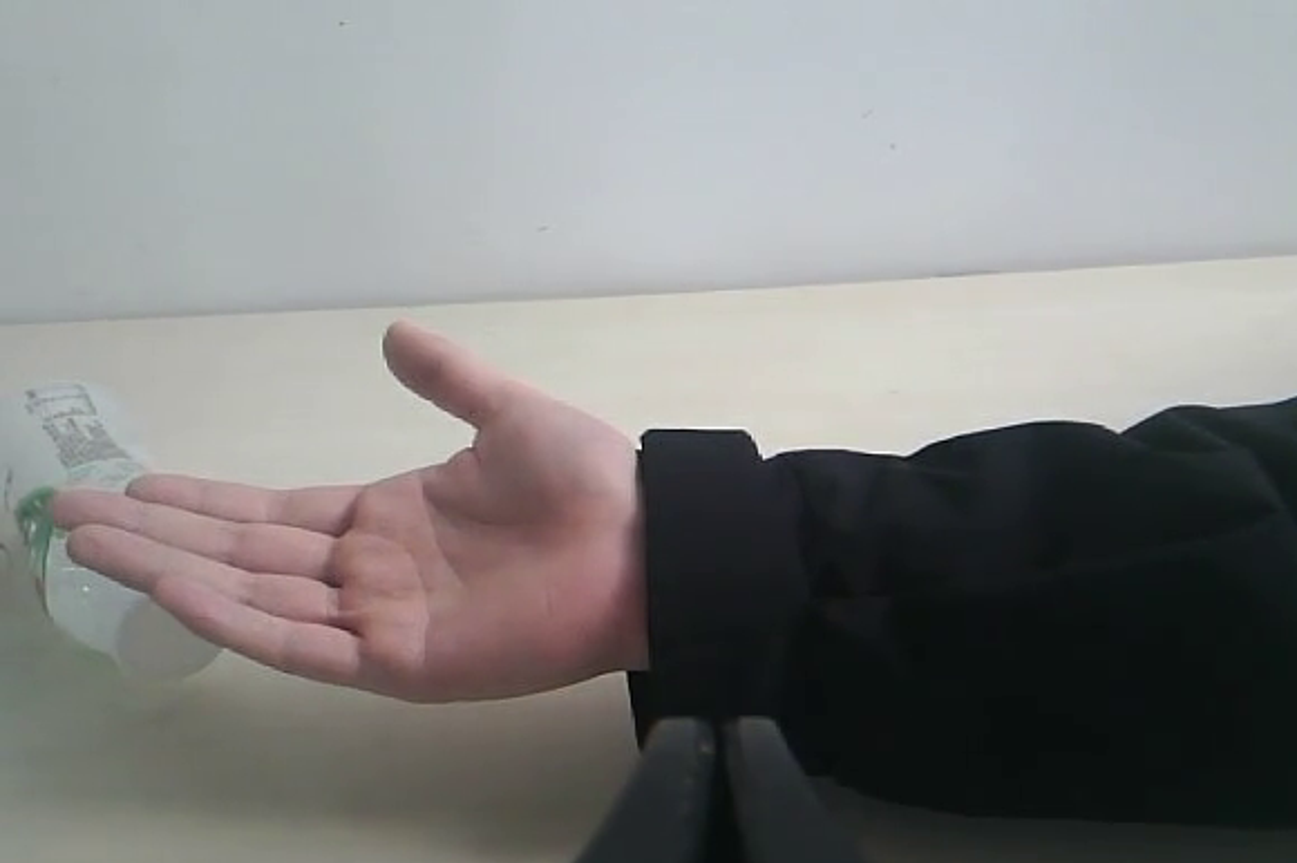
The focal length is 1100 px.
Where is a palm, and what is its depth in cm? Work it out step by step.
Location: (383, 562)
Edge pixels: (67, 541), (636, 496)
Apparent size = sqrt((636 - 67)^2 + (541 - 496)^2) = 571 px
Physical size ≈ 15.7 cm
Depth = focal length * physical size / apparent size = 1100 * 15.7 / 571 = 30.2 cm
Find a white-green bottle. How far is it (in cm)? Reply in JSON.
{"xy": [57, 448], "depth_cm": 43.0}
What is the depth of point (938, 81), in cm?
61.8
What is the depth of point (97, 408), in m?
0.459
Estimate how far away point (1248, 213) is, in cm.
66.8
